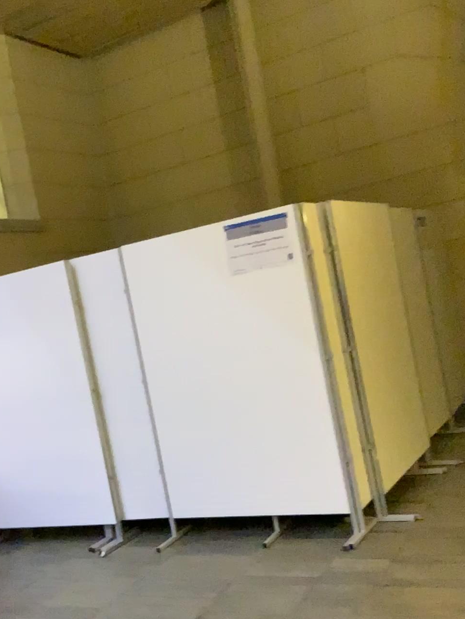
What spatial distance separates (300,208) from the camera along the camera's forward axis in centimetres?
455

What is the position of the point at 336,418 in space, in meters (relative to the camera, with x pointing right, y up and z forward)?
(0.59, -0.62, 4.43)

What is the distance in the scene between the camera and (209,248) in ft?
15.2

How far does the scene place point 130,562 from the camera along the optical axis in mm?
4591

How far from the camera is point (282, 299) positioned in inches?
176

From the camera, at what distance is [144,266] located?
485 cm

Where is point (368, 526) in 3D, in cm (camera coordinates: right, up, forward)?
(79, -126, 448)

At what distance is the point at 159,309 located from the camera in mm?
4824

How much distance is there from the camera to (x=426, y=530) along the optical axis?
428 centimetres

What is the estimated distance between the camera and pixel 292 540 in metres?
4.49

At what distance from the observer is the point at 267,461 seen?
15.1 ft
